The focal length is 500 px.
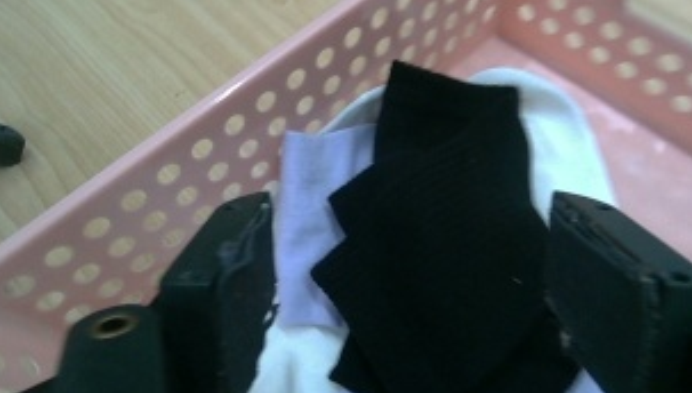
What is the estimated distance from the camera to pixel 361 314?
0.597ft

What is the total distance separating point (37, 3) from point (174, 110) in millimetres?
156

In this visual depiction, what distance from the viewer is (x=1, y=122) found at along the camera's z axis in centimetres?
30.3

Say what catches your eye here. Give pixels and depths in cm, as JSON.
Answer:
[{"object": "black sock", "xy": [430, 268], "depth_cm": 17.8}]

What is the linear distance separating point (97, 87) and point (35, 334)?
6.82 inches

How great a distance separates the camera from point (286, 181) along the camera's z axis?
0.686 feet

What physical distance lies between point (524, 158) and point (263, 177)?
0.118 meters

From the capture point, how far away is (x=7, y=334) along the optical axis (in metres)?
0.170

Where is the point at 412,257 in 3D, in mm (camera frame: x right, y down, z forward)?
(24, 22, 180)

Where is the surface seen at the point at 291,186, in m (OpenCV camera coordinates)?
(-0.022, -0.004, 0.208)

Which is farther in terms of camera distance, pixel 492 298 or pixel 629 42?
pixel 629 42

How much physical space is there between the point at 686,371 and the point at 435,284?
0.109 metres

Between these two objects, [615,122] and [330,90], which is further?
[615,122]

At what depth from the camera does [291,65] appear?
189mm

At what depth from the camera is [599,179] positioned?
225mm

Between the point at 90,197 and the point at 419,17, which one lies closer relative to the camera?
the point at 90,197

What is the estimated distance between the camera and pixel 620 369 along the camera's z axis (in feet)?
0.242

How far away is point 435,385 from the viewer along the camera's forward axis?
16.4 centimetres
